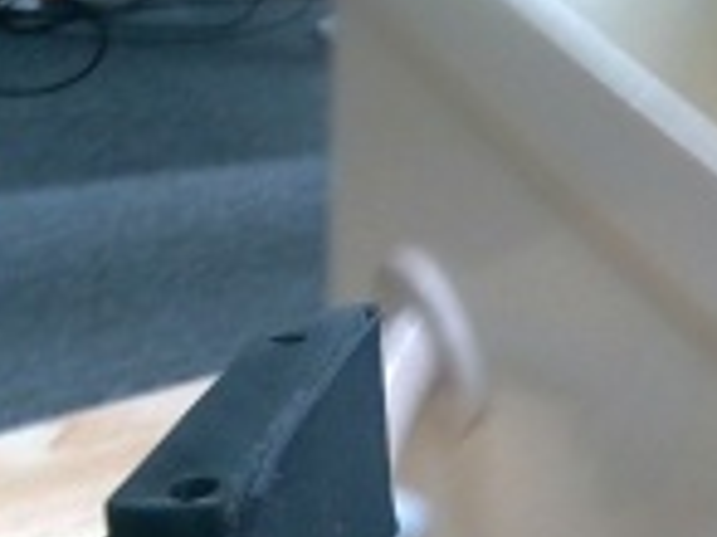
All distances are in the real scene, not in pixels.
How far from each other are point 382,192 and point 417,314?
0.026 m

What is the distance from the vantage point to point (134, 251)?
1565 mm

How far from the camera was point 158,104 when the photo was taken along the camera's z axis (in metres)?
1.878

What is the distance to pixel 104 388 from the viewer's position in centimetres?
135.4

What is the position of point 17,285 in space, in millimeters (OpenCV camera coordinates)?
(-421, 25, 1486)

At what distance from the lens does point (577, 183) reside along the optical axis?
15.8cm

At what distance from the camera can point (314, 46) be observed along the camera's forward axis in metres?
2.129

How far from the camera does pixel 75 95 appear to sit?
1871 millimetres

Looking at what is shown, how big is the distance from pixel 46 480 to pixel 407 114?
305mm

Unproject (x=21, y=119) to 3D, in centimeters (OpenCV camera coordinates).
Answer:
(-49.6, -22.5, 179.0)

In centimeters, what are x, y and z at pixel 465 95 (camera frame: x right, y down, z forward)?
(1.8, -2.9, 17.7)

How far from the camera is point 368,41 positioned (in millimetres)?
202

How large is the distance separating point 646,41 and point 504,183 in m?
0.127

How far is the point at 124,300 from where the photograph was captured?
1483 mm

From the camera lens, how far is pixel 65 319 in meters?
1.444
